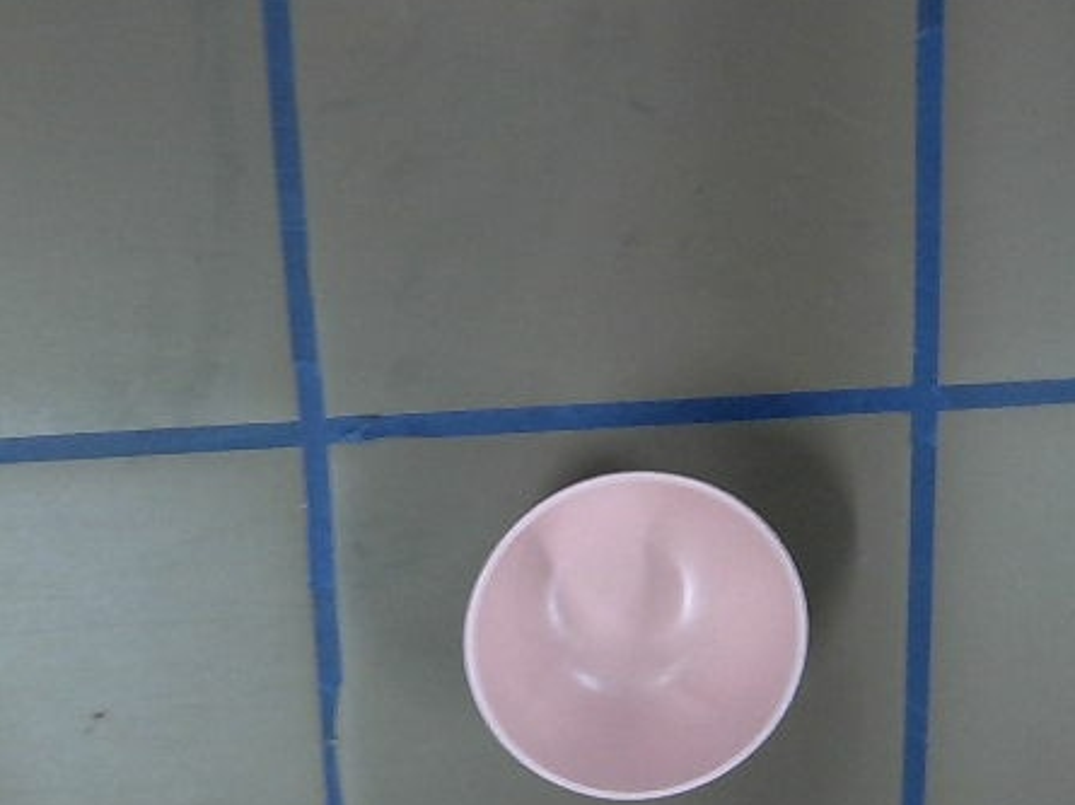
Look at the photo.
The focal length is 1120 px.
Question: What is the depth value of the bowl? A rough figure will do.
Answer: 0.44 m

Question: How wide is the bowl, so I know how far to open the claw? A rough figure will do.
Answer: 0.12 m

